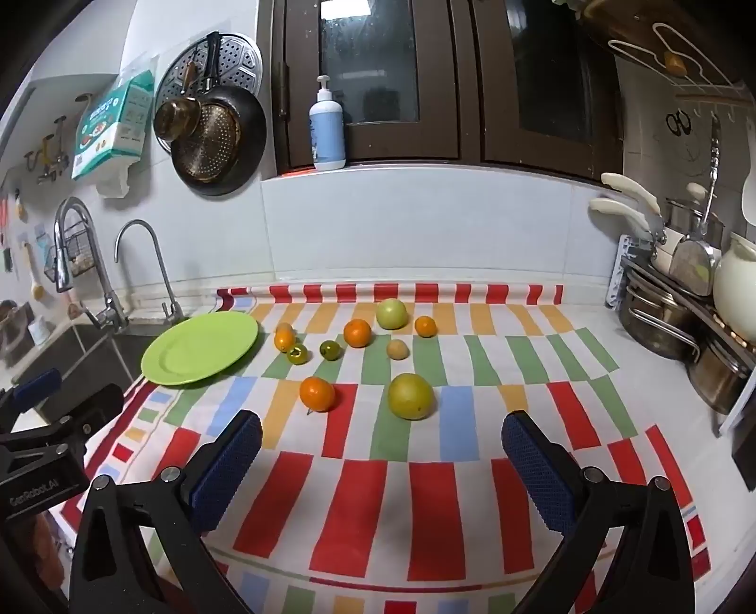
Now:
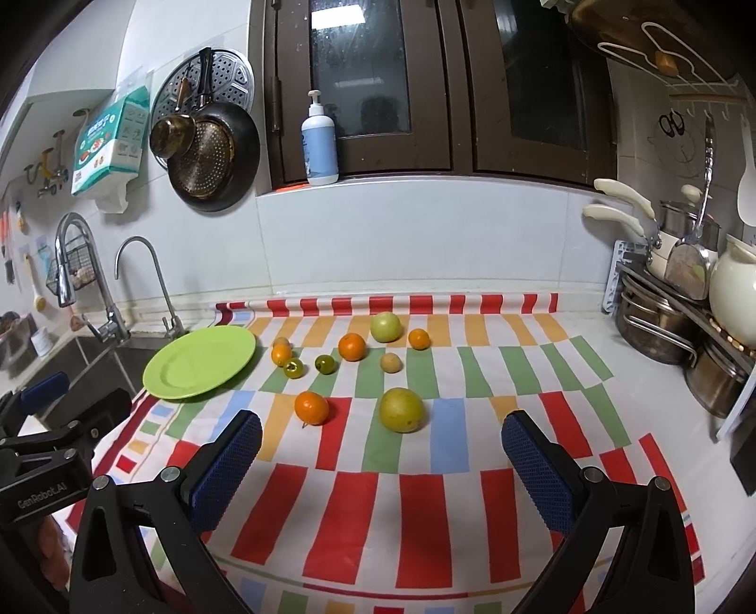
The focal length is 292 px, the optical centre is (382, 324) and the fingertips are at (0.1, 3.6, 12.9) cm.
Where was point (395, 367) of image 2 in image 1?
[401, 354]
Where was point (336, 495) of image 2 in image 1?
[343, 484]
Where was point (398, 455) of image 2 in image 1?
[407, 442]
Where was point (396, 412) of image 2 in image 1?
[405, 398]
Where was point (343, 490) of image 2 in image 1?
[351, 479]
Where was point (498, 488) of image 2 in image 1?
[509, 476]
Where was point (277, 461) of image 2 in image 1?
[281, 449]
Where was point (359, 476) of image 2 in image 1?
[367, 464]
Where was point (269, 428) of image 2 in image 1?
[272, 416]
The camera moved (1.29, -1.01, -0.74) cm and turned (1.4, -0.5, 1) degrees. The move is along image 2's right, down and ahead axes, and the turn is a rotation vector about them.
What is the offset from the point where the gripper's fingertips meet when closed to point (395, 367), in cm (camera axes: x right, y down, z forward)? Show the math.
Match in image 1: (401, 354)
Lens distortion: small
With the camera's turn undone = (401, 354) rotated by (-1.4, 0.5, -1) degrees = (404, 361)
Shift in x = 404 - 395 = 9 px, too small to triangulate
Depth ≈ 39.5 cm
Right of the camera = (x - centre x) × depth / focal length = (395 - 382) × 39.5 / 292 = 1.8 cm
Down from the camera = (y - centre y) × depth / focal length = (367 - 324) × 39.5 / 292 = 5.8 cm
Offset = (right, down, depth) - fingertips = (1.8, 5.8, 39.5) - (0.1, 3.6, 12.9) = (1.7, 2.2, 26.6) cm
Between the fingers? no
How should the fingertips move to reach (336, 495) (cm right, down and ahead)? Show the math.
Match in image 1: (343, 484)
Lens distortion: too large to triangulate
Depth ≈ 23.8 cm
Right of the camera ≈ -4.3 cm
Down from the camera ≈ 16.0 cm
Offset = (right, down, depth) - fingertips = (-4.3, 16.0, 23.8) - (0.1, 3.6, 12.9) = (-4.4, 12.4, 10.9) cm
Between the fingers? no
